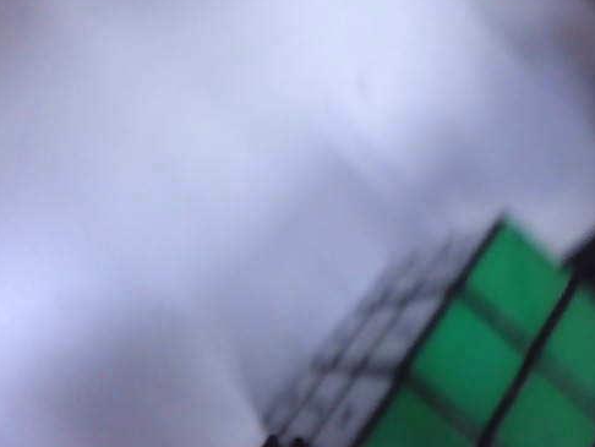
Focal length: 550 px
the spot at pixel <530, 107> camera depth: 0.18 m
the spot at pixel <135, 27> observed depth: 0.15 m
distance from camera to the spot at pixel <305, 284>: 0.15 m
